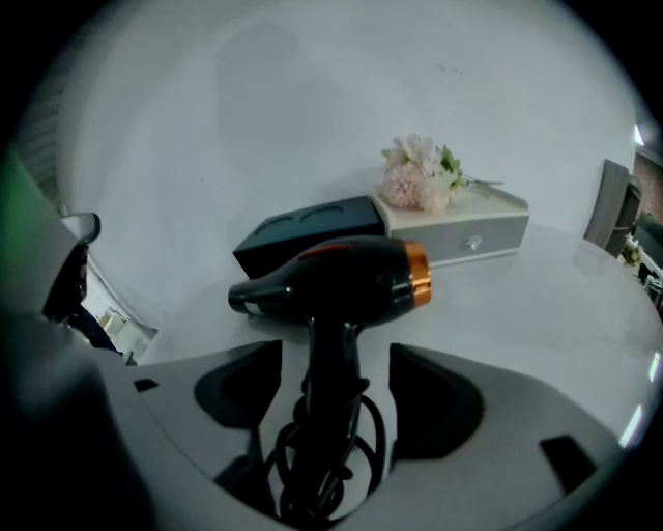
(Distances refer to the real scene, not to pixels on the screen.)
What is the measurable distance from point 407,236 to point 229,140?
400 millimetres

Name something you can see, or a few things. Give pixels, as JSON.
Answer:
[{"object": "coiled black cord", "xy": [322, 468]}, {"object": "hair dryer", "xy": [332, 280]}]

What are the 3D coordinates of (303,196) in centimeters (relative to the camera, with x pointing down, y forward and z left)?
(-15.0, 32.2, 6.5)

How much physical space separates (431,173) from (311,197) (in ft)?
0.78

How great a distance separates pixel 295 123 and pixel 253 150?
0.348 ft

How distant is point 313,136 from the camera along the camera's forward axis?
0.808ft

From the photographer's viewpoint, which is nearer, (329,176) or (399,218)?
(399,218)

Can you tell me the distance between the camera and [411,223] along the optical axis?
172 mm

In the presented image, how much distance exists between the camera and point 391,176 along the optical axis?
0.641 ft

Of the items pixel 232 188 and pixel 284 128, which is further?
pixel 232 188

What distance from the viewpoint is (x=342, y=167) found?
279 mm

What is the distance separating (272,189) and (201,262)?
41.8 centimetres

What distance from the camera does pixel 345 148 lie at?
25.7 cm

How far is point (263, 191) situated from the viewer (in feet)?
1.05

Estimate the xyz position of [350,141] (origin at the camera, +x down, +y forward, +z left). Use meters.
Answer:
(-0.231, 0.248, -0.033)

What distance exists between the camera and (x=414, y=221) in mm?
173

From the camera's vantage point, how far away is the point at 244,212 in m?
0.35

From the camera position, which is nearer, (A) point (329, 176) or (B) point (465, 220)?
(B) point (465, 220)
